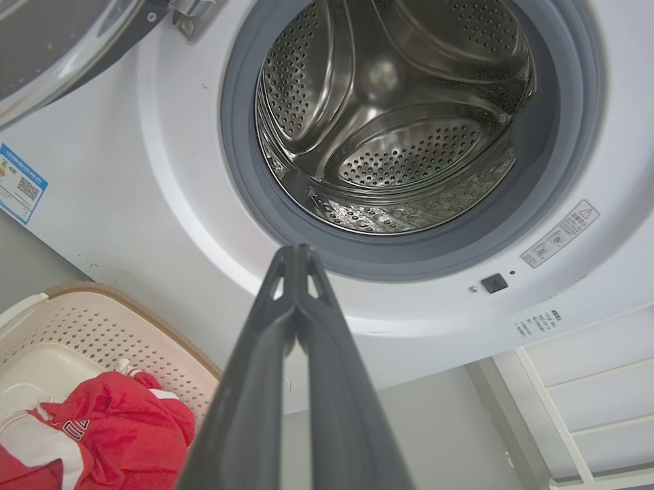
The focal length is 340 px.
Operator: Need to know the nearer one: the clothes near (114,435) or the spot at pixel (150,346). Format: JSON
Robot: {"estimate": "clothes near (114,435)"}
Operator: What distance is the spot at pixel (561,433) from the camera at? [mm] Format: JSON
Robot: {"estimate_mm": 1612}
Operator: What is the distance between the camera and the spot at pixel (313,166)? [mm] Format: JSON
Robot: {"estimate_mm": 762}
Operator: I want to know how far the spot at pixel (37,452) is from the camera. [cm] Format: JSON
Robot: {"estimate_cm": 31.6}
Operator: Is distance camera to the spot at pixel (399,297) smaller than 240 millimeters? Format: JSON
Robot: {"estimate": false}
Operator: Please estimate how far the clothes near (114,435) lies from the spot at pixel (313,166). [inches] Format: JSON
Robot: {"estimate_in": 23.6}
